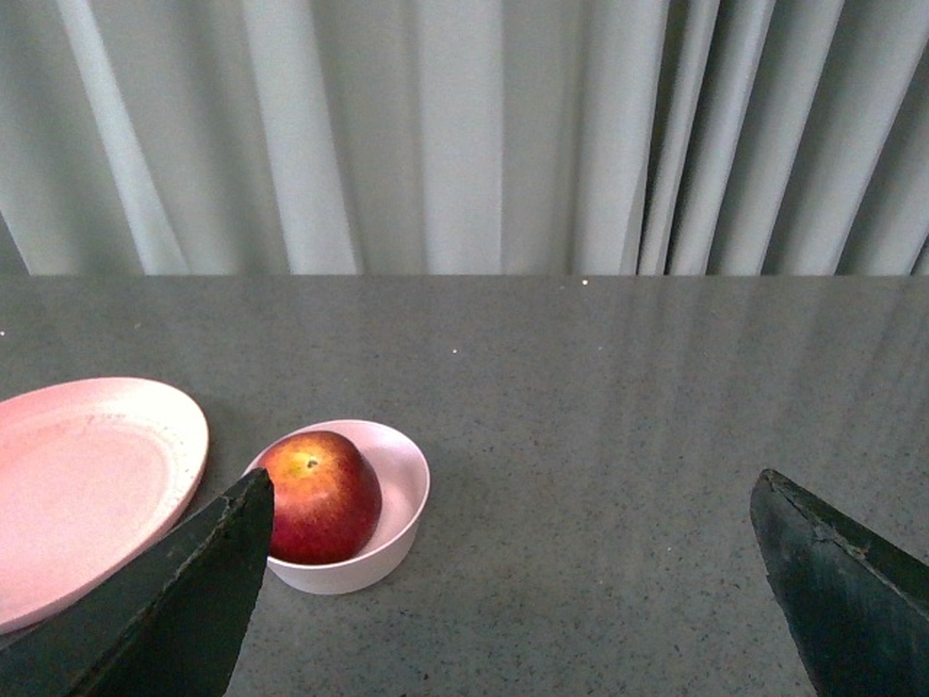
Q: What left-right and up-down translation of the end effector aligns it with the apple, leaving depth alone?
A: 88 mm to the left, then 162 mm down
Q: Depth of the apple from the viewer?
A: approximately 332 mm
Q: you're the gripper. is the bowl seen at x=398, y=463 less than 190 mm from your fingertips?
A: nope
